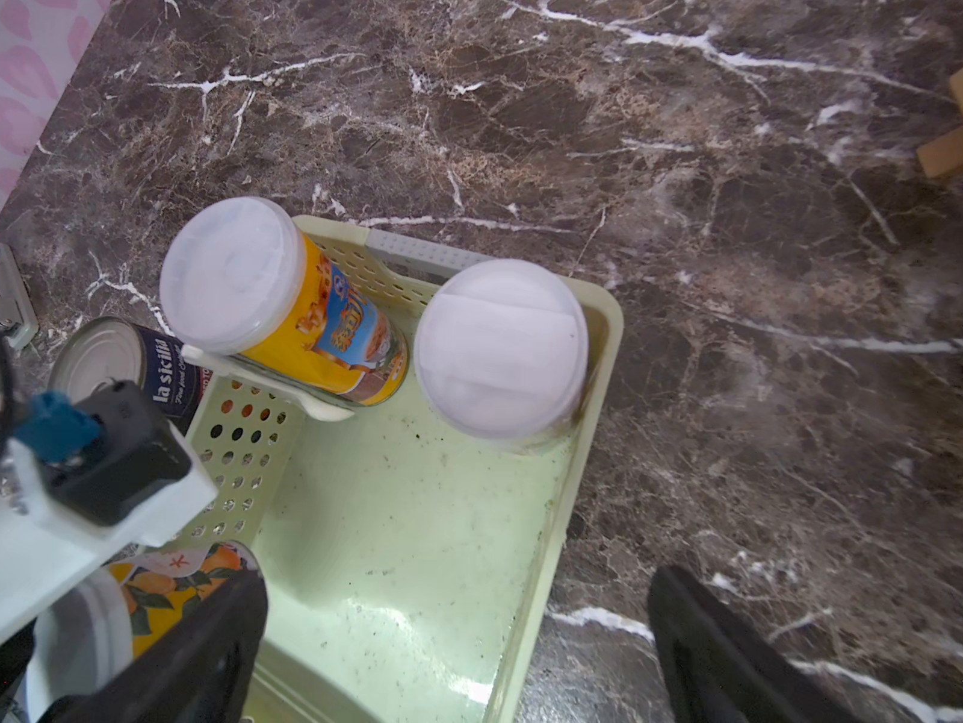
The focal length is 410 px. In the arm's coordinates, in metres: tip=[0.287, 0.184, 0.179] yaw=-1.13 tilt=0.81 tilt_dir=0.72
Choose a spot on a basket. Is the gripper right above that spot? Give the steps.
Basket: at (402, 525)
Going straight down, the gripper lands at: (529, 536)
Offset right in the image: about -0.083 m
Offset up in the image: about 0.005 m
Image right, in the arm's axes = (cos(yaw), sin(yaw)) = (cos(-1.13), sin(-1.13)) = (0.427, -0.904)
Image up, in the arm's axes = (-sin(yaw), cos(yaw)) = (0.904, 0.427)
Move = offset right * image right + offset up * image up = -0.083 * (0.427, -0.904) + 0.005 * (0.904, 0.427) = (-0.031, 0.077) m
Goal = tip + move = (0.287, 0.184) + (-0.031, 0.077) = (0.256, 0.261) m
Distance to move = sqrt((-0.031)^2 + 0.077^2) = 0.083 m
Lined up (within 0.02 m)? 0.083 >= 0.02, so no
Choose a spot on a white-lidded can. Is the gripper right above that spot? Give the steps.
White-lidded can: at (502, 332)
Going straight down, the gripper lands at: (529, 536)
Offset right in the image: about 0.007 m, ignoring height (the point only appears left of the landing spot because of the viewpoint)
Offset up in the image: about 0.076 m
Image right, in the arm's axes = (cos(yaw), sin(yaw)) = (cos(-1.13), sin(-1.13)) = (0.427, -0.904)
Image up, in the arm's axes = (-sin(yaw), cos(yaw)) = (0.904, 0.427)
Move = offset right * image right + offset up * image up = 0.007 * (0.427, -0.904) + 0.076 * (0.904, 0.427) = (0.072, 0.026) m
Goal = tip + move = (0.287, 0.184) + (0.072, 0.026) = (0.359, 0.210) m
Distance to move = sqrt(0.072^2 + 0.026^2) = 0.077 m
Lined up (within 0.02 m)? 0.077 >= 0.02, so no
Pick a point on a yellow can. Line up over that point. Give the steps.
Yellow can: at (257, 297)
Going straight down, the gripper lands at: (529, 536)
Offset right in the image: about -0.089 m
Offset up in the image: about 0.093 m
Image right, in the arm's axes = (cos(yaw), sin(yaw)) = (cos(-1.13), sin(-1.13)) = (0.427, -0.904)
Image up, in the arm's axes = (-sin(yaw), cos(yaw)) = (0.904, 0.427)
Move = offset right * image right + offset up * image up = -0.089 * (0.427, -0.904) + 0.093 * (0.904, 0.427) = (0.046, 0.120) m
Goal = tip + move = (0.287, 0.184) + (0.046, 0.120) = (0.333, 0.304) m
Distance to move = sqrt(0.046^2 + 0.120^2) = 0.129 m
Lined up already (within 0.02 m)? 0.129 >= 0.02, so no
